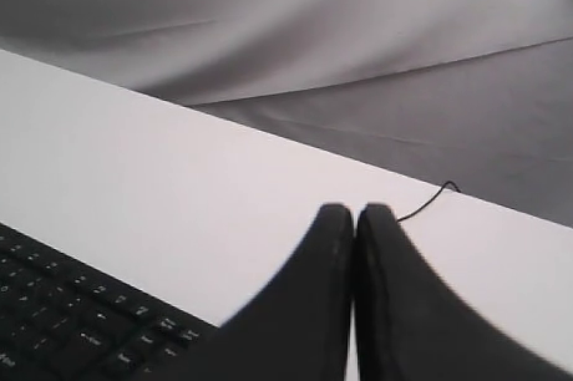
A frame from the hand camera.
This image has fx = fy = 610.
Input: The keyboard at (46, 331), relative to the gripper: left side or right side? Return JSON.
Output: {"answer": "left"}
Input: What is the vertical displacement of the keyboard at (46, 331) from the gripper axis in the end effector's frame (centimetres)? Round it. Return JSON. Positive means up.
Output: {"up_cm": -19}
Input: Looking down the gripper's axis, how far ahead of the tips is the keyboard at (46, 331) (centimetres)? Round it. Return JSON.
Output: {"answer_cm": 22}
